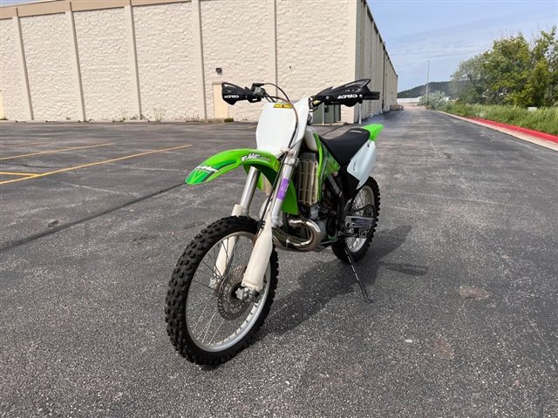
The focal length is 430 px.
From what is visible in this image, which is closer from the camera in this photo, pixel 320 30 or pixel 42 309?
pixel 42 309

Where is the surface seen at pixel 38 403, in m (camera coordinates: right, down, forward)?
(-1.25, 1.02, 2.23)

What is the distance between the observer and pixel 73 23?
31.4m

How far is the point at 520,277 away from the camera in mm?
3752

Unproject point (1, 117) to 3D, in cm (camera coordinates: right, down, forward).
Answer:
(-2312, -766, 3553)

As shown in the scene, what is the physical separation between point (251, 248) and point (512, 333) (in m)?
1.85

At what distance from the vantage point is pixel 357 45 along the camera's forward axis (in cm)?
2686

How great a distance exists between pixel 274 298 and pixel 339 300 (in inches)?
22.1

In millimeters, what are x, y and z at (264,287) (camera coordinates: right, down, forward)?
(-95, 520, 2814)

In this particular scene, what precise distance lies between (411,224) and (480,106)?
41.6 meters

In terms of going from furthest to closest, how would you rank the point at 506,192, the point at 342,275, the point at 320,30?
the point at 320,30, the point at 506,192, the point at 342,275

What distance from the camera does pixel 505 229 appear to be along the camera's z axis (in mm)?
5141

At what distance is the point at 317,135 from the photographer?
3.00m

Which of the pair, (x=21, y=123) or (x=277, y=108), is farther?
(x=21, y=123)

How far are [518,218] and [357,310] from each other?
357cm

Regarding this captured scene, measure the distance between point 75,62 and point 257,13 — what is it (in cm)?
1440

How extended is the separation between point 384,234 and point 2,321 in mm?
3781

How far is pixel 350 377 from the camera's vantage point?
245 centimetres

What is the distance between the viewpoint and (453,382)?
7.86 feet

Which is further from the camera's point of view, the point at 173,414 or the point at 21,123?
the point at 21,123

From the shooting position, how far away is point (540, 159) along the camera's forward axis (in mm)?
10859

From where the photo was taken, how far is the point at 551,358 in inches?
102

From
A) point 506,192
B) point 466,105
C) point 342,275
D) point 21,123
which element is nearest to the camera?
point 342,275
